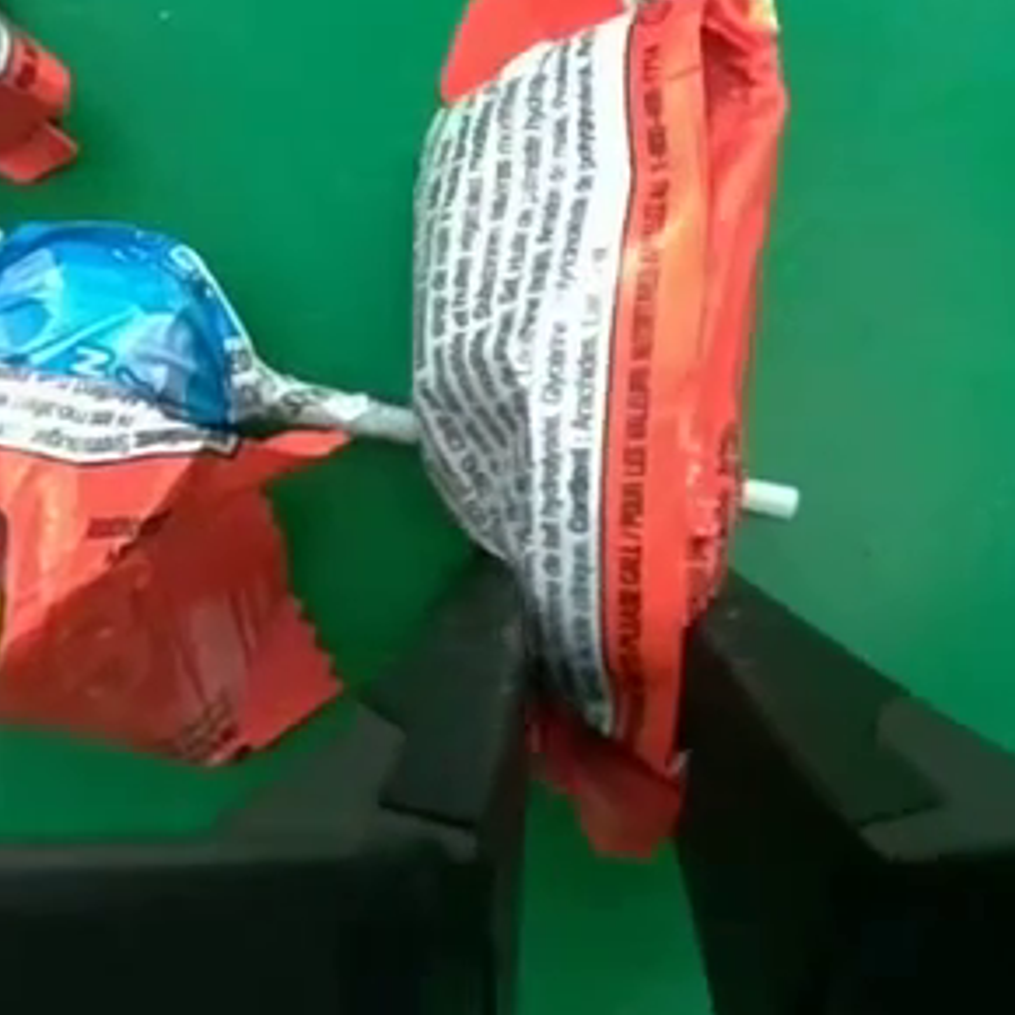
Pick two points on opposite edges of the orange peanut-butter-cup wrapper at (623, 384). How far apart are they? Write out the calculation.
Physical span ~ 2.6 cm
Endpoints: (414, 384), (743, 384)
Span in the image = 743 - 414 = 329 px
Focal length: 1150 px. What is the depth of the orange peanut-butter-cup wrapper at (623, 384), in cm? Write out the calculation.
Depth = focal length * physical span / span in the image = 1150 * 2.6 / 329 = 9.1 cm
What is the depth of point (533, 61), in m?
0.09
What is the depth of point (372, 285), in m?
0.11
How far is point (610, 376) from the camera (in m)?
0.09
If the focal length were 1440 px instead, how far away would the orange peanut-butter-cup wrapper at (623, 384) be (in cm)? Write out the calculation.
Depth = focal length * physical span / span in the image = 1440 * 2.6 / 329 = 11.4 cm
